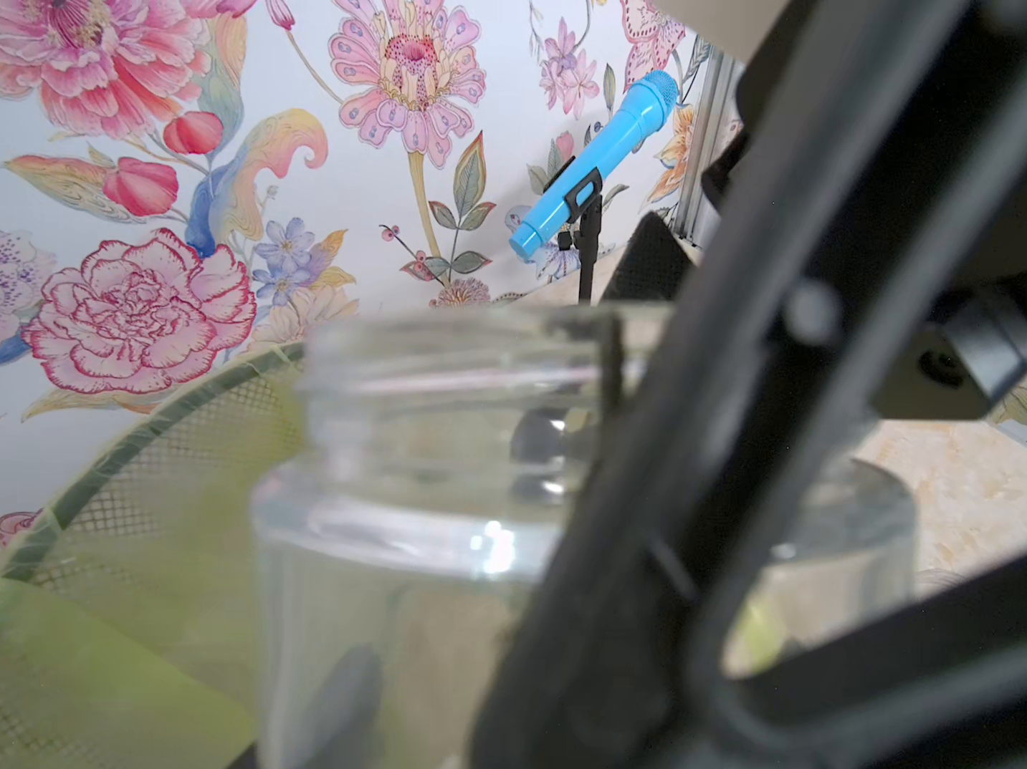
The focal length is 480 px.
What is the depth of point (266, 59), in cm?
36.6
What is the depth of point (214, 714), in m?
0.215
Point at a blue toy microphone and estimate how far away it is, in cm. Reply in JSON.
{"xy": [650, 99], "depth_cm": 48.9}
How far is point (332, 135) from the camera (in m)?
0.425
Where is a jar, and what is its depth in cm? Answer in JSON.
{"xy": [378, 702], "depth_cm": 9.8}
